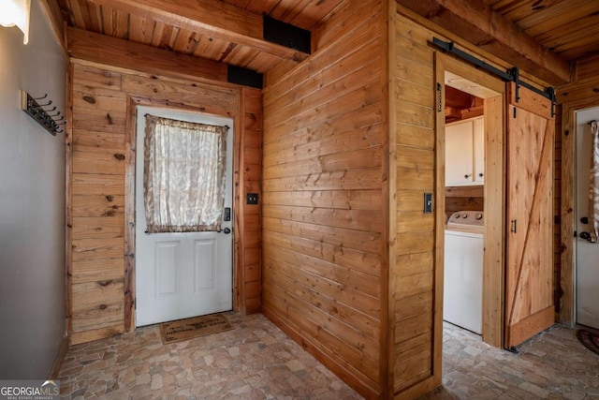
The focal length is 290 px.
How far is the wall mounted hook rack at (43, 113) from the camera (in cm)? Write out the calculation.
Edges: (21, 91), (64, 127)
Actual size: about 31.9 cm
Size in the image = sqrt((64 - 21)^2 + (127 - 91)^2) = 56 px
Distance = focal length * actual size / size in the image = 290 * 31.9 / 56 = 165.2 cm
